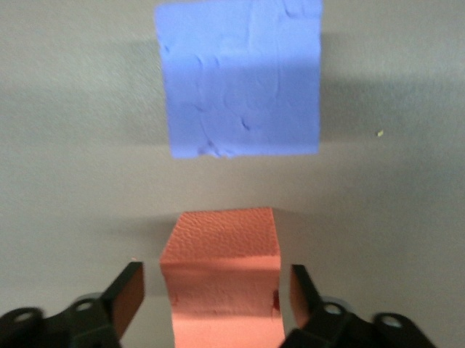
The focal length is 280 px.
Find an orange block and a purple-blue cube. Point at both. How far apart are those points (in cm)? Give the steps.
Orange block: at (221, 275), depth ≈ 13.2 cm
Purple-blue cube: at (240, 80), depth ≈ 10.5 cm
Gap in the image plane ≈ 8.3 cm
Depth gap = 13.2 - 10.5 = 2.7 cm
Total distance = √(gap in the image plane² + depth gap²) = √(8.3² + 2.7²) = 8.7 cm
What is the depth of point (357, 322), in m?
0.108
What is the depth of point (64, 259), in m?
0.201
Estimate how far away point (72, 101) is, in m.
0.169
